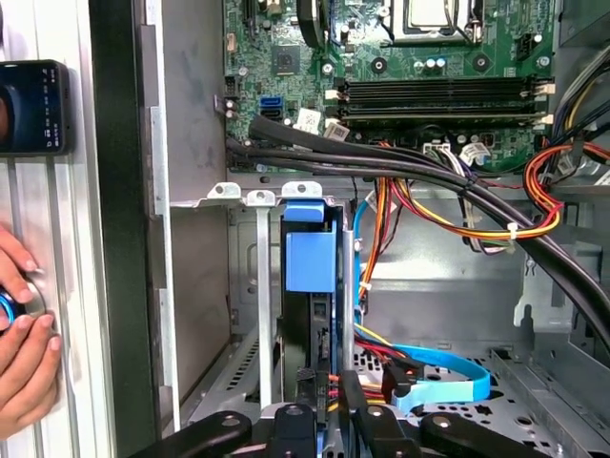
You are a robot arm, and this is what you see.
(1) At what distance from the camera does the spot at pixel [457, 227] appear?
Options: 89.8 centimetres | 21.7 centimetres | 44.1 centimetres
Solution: 21.7 centimetres
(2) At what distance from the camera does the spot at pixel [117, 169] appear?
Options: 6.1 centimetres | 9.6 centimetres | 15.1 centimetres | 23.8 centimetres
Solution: 15.1 centimetres
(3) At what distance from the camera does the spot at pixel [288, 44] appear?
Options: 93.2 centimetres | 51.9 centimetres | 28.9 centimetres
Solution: 28.9 centimetres
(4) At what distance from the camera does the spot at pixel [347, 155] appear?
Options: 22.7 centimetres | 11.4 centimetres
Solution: 22.7 centimetres
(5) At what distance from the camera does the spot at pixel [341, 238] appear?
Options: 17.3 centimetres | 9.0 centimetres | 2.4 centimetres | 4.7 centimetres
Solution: 17.3 centimetres
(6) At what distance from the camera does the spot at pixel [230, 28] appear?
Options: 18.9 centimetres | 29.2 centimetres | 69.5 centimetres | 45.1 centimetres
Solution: 29.2 centimetres
